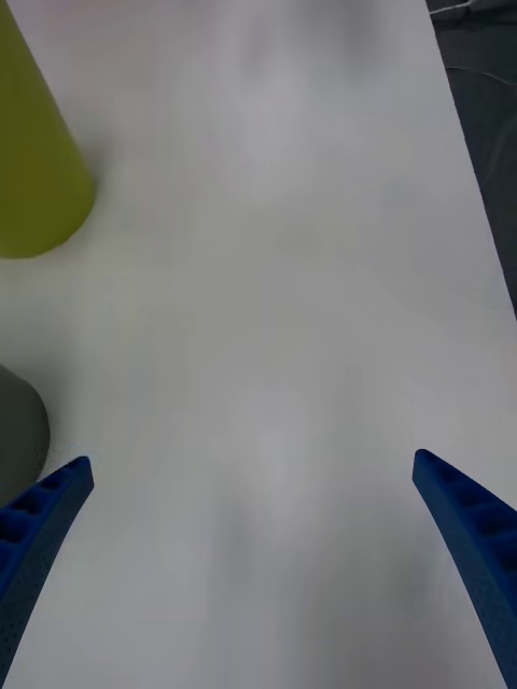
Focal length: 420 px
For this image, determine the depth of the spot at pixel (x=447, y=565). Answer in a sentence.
The distance from the camera to the spot at pixel (x=447, y=565) is 313 mm.

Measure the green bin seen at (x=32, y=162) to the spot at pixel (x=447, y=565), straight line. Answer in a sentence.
The estimated distance from the spot at pixel (x=447, y=565) to the green bin seen at (x=32, y=162) is 493 mm.

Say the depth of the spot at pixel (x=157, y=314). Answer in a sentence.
Seen from the camera, the spot at pixel (x=157, y=314) lies at a depth of 425 mm.

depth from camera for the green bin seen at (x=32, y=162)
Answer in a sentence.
Measured from the camera, the green bin seen at (x=32, y=162) is 392 mm away.

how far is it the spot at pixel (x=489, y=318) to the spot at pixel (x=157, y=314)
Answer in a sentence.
Measured point to point, the spot at pixel (x=489, y=318) and the spot at pixel (x=157, y=314) are 314 mm apart.

